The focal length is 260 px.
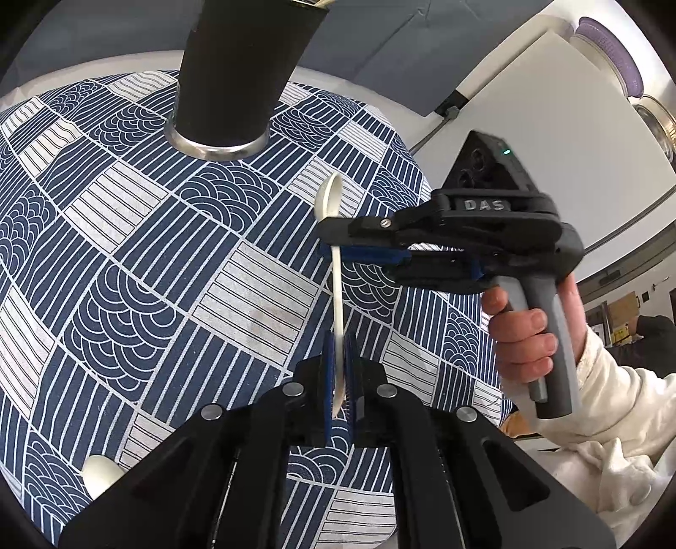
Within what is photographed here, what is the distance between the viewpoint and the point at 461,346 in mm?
289

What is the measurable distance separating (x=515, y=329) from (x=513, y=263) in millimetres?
41

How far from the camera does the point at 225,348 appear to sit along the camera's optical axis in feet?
0.54

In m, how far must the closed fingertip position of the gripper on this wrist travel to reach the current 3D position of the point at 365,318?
0.10

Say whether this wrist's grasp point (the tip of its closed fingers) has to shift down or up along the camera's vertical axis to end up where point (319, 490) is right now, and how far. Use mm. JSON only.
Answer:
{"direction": "down", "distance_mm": 126}

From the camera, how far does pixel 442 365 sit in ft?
0.86

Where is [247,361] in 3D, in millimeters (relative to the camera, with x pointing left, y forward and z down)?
(61, 169, 59)

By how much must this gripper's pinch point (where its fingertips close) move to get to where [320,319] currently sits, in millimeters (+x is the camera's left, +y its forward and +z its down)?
(12, 81, -1)

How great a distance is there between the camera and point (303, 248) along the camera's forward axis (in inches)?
9.05

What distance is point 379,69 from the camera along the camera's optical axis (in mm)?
406

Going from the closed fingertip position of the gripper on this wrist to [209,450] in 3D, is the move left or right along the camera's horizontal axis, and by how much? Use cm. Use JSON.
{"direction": "left", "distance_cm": 3.4}

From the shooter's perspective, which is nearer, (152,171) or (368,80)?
(152,171)

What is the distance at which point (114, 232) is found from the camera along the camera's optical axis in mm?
146

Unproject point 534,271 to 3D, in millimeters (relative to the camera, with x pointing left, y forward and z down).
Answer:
(-126, 129, -4)

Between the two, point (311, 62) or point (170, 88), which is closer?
point (170, 88)

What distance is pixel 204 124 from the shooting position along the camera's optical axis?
7.30 inches

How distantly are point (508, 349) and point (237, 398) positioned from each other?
7.20 inches

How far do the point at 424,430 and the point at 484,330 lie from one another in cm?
32.9

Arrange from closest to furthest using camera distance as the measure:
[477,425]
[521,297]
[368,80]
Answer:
[477,425], [521,297], [368,80]

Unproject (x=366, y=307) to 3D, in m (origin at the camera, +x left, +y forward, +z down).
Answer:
(-0.029, 0.237, 0.027)

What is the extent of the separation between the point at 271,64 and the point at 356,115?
27.7cm

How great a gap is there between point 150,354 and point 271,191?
17.9cm

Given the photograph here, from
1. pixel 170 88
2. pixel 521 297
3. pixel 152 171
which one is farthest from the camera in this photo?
pixel 170 88

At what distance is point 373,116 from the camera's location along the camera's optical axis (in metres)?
0.42

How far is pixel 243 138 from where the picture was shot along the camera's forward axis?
0.716 ft

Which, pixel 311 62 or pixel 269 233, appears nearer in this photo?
pixel 269 233

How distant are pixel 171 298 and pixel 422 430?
0.17m
